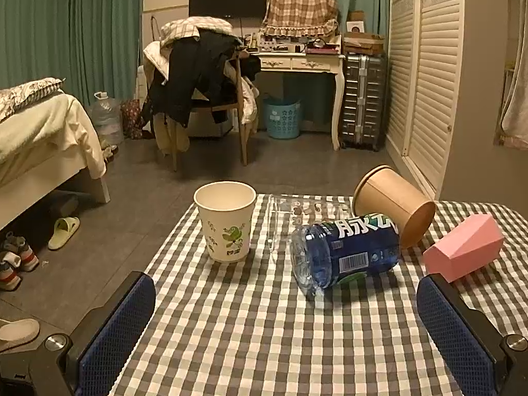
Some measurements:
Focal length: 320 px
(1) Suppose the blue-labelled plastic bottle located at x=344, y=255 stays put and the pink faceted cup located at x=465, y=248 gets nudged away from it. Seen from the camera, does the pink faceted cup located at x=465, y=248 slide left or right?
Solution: Right
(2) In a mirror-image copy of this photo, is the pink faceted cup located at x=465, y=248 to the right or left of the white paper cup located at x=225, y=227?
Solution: Left
